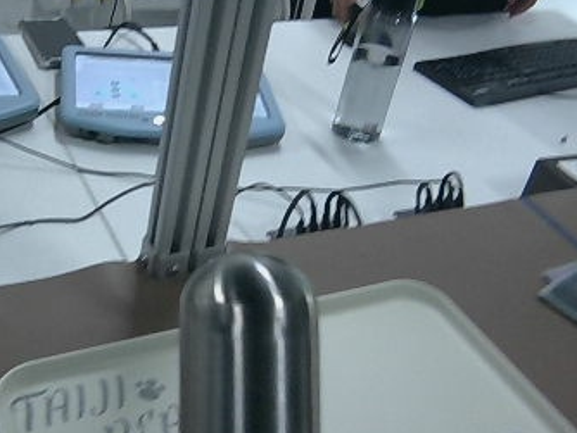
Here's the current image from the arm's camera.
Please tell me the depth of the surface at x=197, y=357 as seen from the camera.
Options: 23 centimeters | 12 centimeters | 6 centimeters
12 centimeters
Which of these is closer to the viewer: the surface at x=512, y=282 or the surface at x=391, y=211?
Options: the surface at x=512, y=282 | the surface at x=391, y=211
the surface at x=512, y=282
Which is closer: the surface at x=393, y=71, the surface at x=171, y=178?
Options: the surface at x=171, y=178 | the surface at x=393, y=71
the surface at x=171, y=178
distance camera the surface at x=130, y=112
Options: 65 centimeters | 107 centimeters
107 centimeters
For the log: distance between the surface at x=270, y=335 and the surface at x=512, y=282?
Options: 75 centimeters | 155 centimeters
75 centimeters
